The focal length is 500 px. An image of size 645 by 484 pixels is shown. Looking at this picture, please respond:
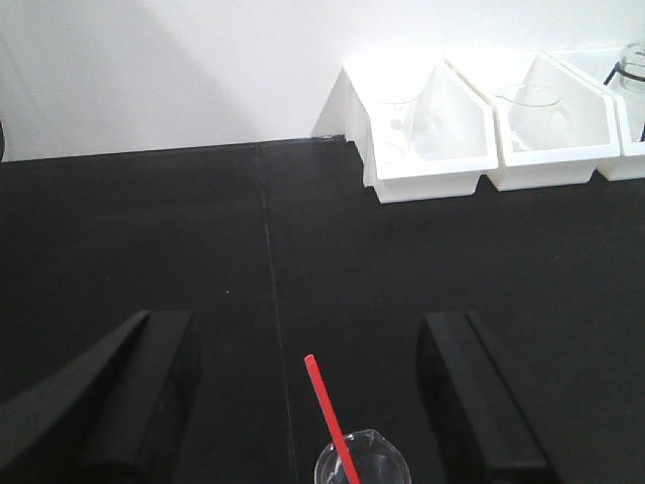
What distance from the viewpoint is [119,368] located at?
0.091 m

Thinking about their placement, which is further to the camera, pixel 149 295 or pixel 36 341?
pixel 149 295

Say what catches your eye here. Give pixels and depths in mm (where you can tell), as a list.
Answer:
- black tabletop [152, 223]: 635 mm
- small clear glass beaker [368, 472]

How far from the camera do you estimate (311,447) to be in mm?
393

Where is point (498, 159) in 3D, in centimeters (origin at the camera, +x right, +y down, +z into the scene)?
(23.7, -7.5, 63.1)

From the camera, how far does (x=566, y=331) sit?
480mm

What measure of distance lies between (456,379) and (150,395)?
0.174ft

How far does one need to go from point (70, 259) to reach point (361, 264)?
1.108ft

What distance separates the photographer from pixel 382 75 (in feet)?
2.504

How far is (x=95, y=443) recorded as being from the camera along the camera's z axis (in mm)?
74

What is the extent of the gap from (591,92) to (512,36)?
166 mm

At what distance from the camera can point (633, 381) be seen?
0.433 meters

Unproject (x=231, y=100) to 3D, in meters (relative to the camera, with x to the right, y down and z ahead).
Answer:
(-0.121, -0.182, 0.763)

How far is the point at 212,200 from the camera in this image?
67.5cm

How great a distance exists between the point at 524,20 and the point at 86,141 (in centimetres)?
69.0

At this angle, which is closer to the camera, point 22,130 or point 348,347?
point 348,347

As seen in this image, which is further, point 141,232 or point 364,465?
point 141,232

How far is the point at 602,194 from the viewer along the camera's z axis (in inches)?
26.05
